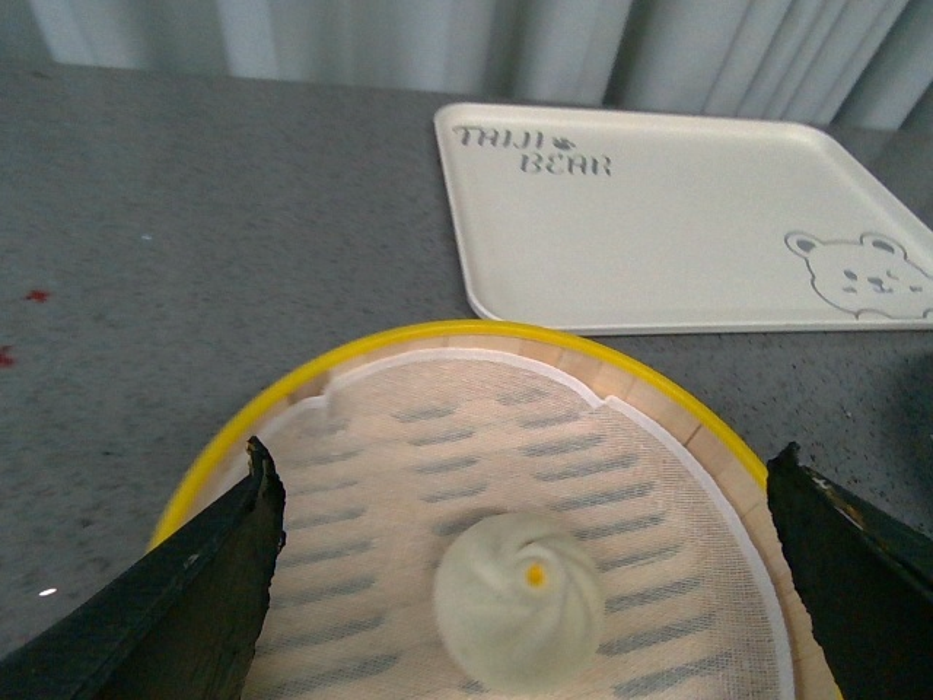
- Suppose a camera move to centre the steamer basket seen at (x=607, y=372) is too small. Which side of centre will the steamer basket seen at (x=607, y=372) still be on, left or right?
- right
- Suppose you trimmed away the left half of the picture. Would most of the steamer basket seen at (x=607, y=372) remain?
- yes
